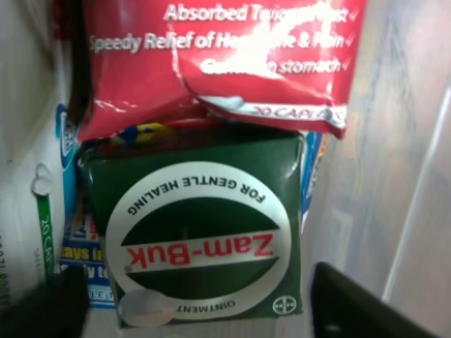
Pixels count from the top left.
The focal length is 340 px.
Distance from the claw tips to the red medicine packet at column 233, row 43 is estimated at 6 centimeters.
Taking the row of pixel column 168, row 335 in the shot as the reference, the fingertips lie above it.
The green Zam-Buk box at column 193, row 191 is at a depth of 9 centimeters.
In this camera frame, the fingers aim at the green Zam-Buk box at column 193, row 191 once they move up.
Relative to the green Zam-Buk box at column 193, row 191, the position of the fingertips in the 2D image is lower.
